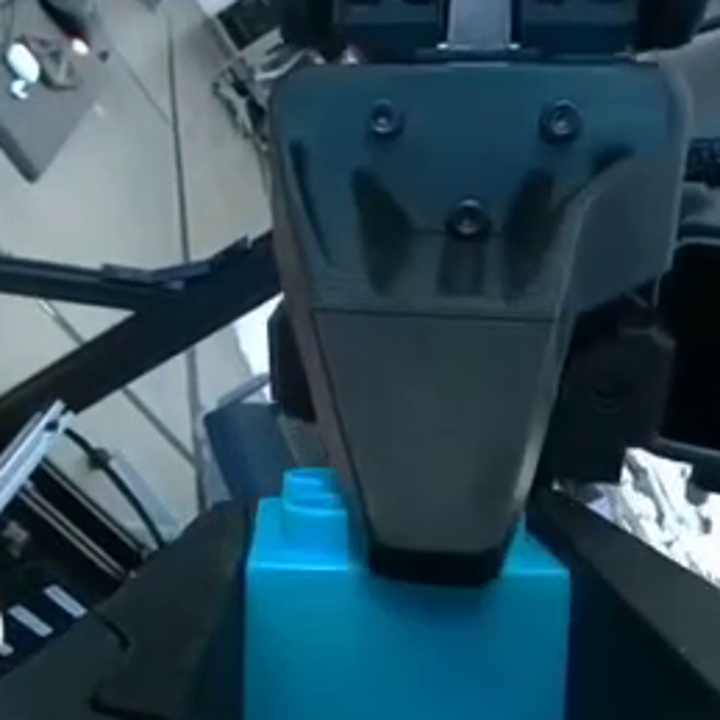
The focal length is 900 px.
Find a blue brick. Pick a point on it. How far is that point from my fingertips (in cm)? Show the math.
Where the fingertips would meet: pixel (394, 533), depth ≈ 11.0 cm
Blue brick: pixel (404, 671), depth ≈ 8.6 cm
Forward = object depth - fingertip depth = 8.6 - 11.0 = -2.4 cm
Right of the fingertips ≈ -0.1 cm
Down from the fingertips ≈ 0.9 cm
Distance = √(forward² + right² + down²) = √((-2.4)² + (-0.1)² + 0.9²) = 2.6 cm
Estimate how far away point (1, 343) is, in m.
2.577
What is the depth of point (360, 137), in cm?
12.6
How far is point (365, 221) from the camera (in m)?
0.118
